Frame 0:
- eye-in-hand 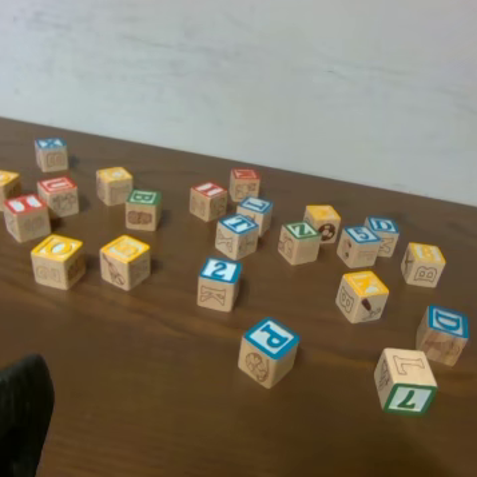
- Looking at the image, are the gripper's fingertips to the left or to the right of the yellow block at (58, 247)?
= right
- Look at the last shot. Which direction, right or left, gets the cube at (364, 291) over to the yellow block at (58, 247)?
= left
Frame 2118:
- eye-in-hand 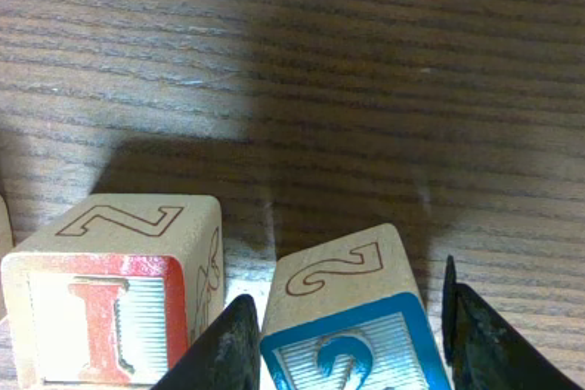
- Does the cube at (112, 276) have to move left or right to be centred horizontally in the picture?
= right
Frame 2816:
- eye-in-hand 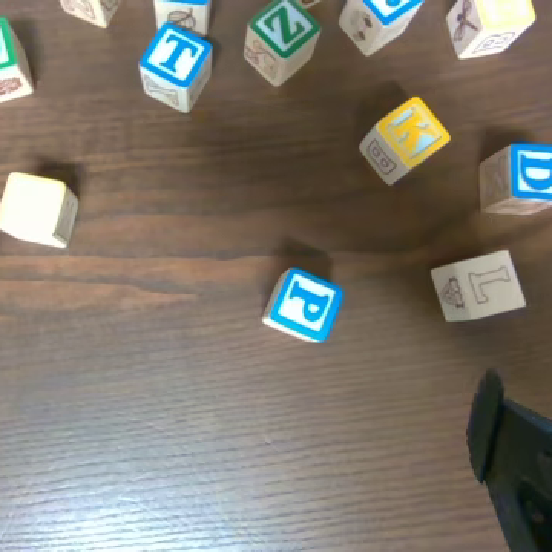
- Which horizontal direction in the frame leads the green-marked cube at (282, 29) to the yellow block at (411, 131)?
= right
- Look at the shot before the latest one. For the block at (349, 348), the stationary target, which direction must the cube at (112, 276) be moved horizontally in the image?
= right
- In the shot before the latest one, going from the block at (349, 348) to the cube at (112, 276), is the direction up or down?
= up
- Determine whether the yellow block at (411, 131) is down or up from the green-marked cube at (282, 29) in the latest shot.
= down
